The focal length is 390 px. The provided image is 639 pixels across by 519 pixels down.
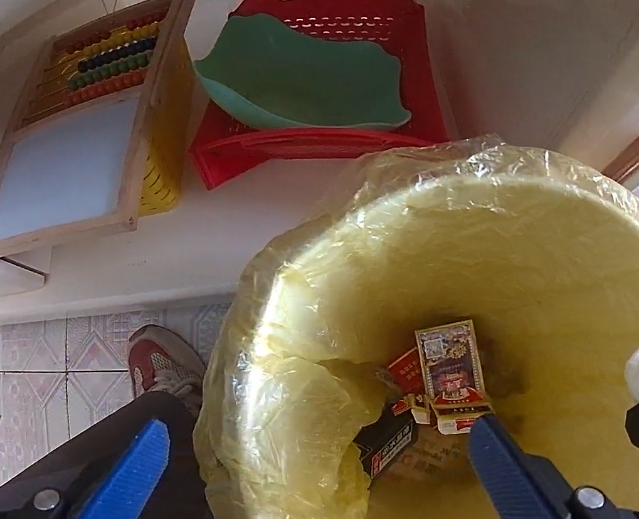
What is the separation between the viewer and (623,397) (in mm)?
179

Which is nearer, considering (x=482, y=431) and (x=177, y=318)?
(x=482, y=431)

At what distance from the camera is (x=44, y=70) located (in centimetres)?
33.3

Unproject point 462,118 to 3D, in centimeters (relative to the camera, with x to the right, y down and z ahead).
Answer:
(13.0, -13.3, 32.2)

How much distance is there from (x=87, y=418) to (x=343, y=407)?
417 mm

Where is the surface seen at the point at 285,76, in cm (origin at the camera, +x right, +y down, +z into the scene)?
(-3.5, -19.0, 36.6)

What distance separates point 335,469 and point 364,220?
140mm

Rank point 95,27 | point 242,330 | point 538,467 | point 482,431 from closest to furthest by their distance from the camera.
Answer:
point 538,467 < point 482,431 < point 242,330 < point 95,27

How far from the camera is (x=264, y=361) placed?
0.469 ft

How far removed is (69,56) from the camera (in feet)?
1.115

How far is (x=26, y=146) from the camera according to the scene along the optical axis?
291 millimetres

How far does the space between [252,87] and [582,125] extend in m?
0.292

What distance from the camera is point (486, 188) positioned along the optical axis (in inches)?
6.14

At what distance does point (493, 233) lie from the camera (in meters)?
0.191

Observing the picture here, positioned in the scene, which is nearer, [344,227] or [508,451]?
[508,451]

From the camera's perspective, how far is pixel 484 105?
279 millimetres

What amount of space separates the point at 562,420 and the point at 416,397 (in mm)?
132

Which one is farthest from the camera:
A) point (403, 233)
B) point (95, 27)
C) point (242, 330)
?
point (95, 27)

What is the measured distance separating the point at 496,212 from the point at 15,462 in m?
0.706

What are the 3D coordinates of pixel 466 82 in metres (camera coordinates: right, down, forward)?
(0.133, -0.167, 0.311)

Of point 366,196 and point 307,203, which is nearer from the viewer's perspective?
point 366,196

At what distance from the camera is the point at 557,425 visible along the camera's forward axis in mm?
250

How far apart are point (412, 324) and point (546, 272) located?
147mm
